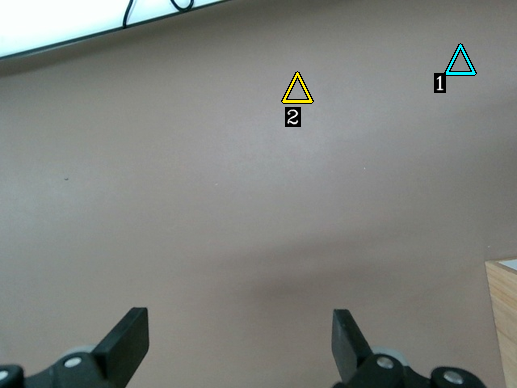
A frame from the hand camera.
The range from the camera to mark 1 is 528 millimetres.
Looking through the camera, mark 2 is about 560 millimetres away.
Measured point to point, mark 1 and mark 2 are 279 millimetres apart.
